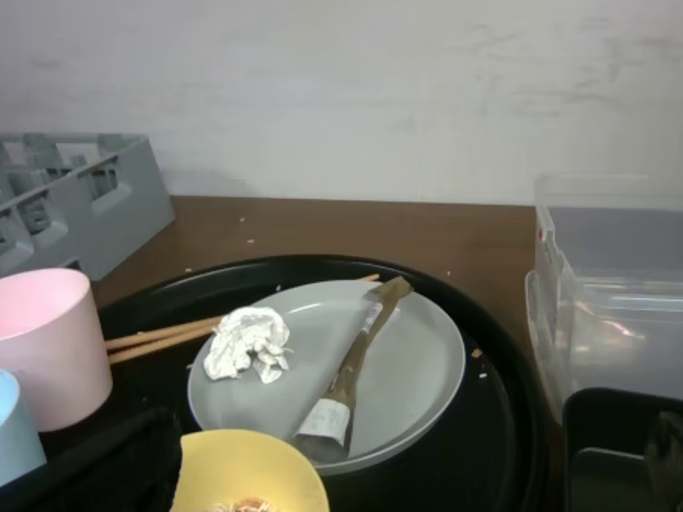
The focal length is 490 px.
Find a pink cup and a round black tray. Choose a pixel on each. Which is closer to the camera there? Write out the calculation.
Pink cup: at (20, 303), depth: about 31.5 cm
Round black tray: at (463, 481), depth: about 27.4 cm
Comparison: 27.4 < 31.5
Closer: round black tray
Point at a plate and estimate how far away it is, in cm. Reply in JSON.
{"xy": [412, 372], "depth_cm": 34.8}
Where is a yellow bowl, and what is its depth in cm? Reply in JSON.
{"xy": [241, 466], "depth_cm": 25.0}
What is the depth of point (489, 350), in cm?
36.2
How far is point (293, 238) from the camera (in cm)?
54.9
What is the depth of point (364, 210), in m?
0.616
